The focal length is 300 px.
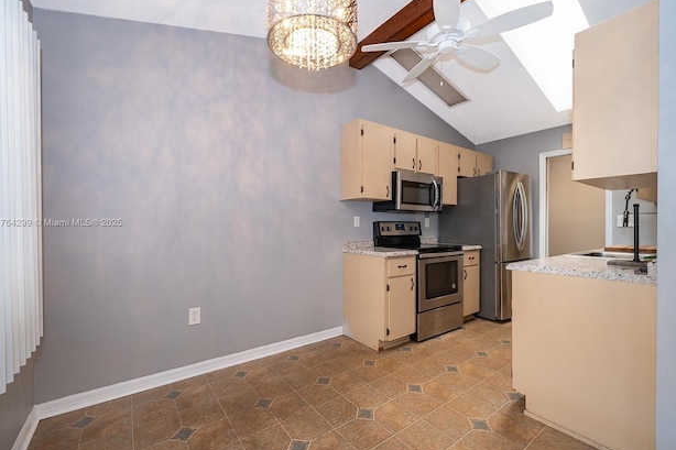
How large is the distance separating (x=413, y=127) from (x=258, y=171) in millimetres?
2174

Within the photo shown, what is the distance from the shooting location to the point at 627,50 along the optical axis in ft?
4.39

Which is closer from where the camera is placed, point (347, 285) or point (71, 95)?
point (71, 95)

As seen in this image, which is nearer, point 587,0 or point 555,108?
point 587,0

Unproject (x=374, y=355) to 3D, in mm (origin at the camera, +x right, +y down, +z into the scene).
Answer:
(315, 1126, 2570)

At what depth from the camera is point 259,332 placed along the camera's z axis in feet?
8.40

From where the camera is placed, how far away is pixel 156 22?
2.09 m

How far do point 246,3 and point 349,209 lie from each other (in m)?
1.93

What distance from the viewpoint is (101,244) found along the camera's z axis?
1930 mm

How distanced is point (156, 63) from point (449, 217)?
11.3ft

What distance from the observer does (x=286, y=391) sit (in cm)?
203

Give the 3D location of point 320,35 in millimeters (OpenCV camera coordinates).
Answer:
(-88, -961, 1503)

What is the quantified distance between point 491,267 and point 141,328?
11.3 feet

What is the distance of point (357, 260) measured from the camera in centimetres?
292

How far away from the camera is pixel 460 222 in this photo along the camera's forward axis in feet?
12.4

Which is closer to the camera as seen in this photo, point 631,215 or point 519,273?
point 519,273

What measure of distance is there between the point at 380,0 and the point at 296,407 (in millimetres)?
3035

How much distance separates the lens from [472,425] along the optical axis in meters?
1.69

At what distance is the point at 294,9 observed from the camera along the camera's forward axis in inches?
51.1

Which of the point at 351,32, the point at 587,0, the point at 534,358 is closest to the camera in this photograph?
the point at 351,32

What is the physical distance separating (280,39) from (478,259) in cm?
315

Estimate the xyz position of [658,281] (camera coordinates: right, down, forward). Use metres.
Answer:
(1.08, 0.19, 1.02)

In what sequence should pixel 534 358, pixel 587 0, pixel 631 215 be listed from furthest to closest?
pixel 631 215 > pixel 587 0 > pixel 534 358
